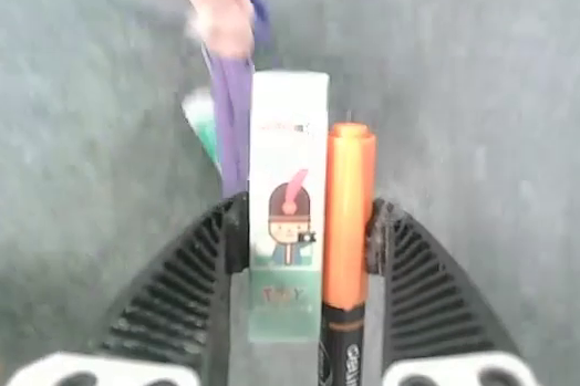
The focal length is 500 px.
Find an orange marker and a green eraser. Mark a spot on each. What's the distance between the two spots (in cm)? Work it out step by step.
Orange marker: at (351, 141), depth ~ 12.3 cm
Green eraser: at (289, 100), depth ~ 11.9 cm
Gap in the image plane ~ 1.8 cm
Depth gap = 12.3 - 11.9 = 0.4 cm
Total distance = sqrt(gap in the image plane**2 + depth gap**2) = sqrt(1.8**2 + 0.4**2) = 1.8 cm
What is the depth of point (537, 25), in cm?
33.5
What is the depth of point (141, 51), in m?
0.309
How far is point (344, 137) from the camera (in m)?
0.125
